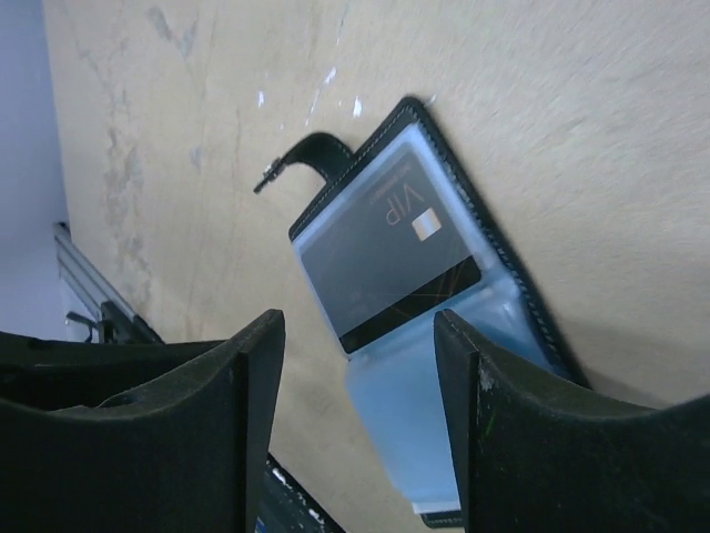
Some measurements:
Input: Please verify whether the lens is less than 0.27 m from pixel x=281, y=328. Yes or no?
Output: yes
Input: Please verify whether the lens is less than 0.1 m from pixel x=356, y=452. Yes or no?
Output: no
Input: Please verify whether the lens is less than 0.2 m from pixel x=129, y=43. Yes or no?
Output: no
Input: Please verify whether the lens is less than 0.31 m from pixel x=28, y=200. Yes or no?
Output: no
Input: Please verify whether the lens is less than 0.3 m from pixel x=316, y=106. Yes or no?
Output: yes
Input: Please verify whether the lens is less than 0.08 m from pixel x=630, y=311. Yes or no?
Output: no
